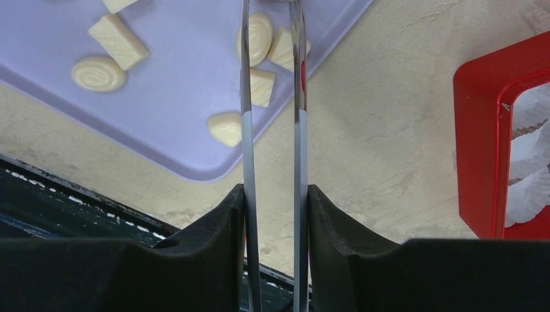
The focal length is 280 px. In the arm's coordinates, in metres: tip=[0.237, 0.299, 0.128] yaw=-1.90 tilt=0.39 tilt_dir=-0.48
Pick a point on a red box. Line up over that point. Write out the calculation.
Red box: at (493, 78)
Going straight down, the gripper lands at: (271, 120)
Error right in the picture ≈ 0.165 m
Error up in the picture ≈ 0.039 m
Picture right, in the arm's axes = (cos(yaw), sin(yaw)) = (cos(-1.90), sin(-1.90)) = (-0.323, -0.946)
Picture up, in the arm's axes = (-sin(yaw), cos(yaw)) = (0.946, -0.323)
Move = error right * picture right + error up * picture up = 0.165 * (-0.323, -0.946) + 0.039 * (0.946, -0.323) = (-0.016, -0.169) m
New position = tip + move = (0.237, 0.299) + (-0.016, -0.169) = (0.221, 0.130) m
Length of the move = sqrt((-0.016)^2 + (-0.169)^2) = 0.170 m
Lined up before the move (within 0.02 m)? 0.170 >= 0.02, so no
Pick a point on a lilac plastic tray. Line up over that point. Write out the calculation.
Lilac plastic tray: at (180, 89)
Going straight down, the gripper lands at: (271, 120)
Error right in the picture ≈ -0.073 m
Error up in the picture ≈ 0.025 m
Picture right, in the arm's axes = (cos(yaw), sin(yaw)) = (cos(-1.90), sin(-1.90)) = (-0.323, -0.946)
Picture up, in the arm's axes = (-sin(yaw), cos(yaw)) = (0.946, -0.323)
Move = error right * picture right + error up * picture up = -0.073 * (-0.323, -0.946) + 0.025 * (0.946, -0.323) = (0.047, 0.061) m
New position = tip + move = (0.237, 0.299) + (0.047, 0.061) = (0.284, 0.360) m
Length of the move = sqrt(0.047^2 + 0.061^2) = 0.077 m
Lined up before the move (within 0.02 m)? 0.077 >= 0.02, so no
